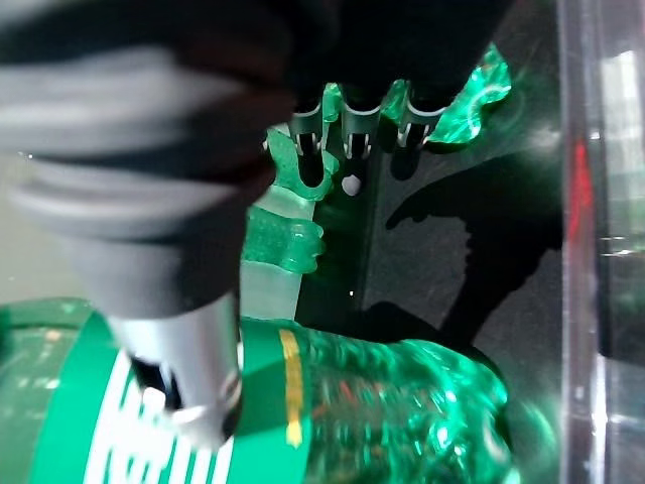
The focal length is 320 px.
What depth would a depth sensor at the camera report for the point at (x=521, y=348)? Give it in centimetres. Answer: 17.4 cm.
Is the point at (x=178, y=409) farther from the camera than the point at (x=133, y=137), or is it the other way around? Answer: The point at (x=178, y=409).
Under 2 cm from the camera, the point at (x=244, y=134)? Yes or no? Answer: No.
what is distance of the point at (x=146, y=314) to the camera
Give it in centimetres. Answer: 6.0 cm.
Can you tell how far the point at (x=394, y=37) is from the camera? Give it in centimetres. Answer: 7.1 cm.
